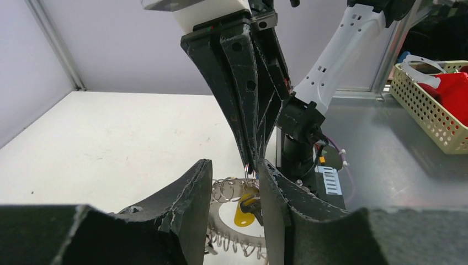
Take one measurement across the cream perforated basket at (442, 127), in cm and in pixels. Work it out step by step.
Real size ≈ 7.0 cm
Opposite edges: (418, 124), (437, 102)
Apparent size = √((437 - 418)² + (124 - 102)²) = 29 px
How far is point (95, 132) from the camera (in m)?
0.63
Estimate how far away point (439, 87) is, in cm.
57.6
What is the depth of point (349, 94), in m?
0.71
